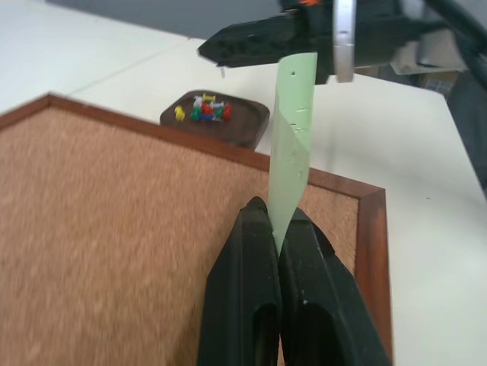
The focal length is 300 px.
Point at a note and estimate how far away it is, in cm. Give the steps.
Position in the image: (293, 145)
Endpoints: (284, 239), (297, 53)
Span in the image = √((297 - 284)² + (239 - 53)²) = 186 px
True span ≈ 4.9 cm
Distance from the camera = focal length · true span / span in the image = 300 · 4.9 / 186 = 7.9 cm
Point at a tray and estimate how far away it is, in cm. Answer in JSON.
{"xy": [255, 123], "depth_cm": 28.1}
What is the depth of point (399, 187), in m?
0.244
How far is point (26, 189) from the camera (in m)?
0.176
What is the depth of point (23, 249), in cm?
14.5
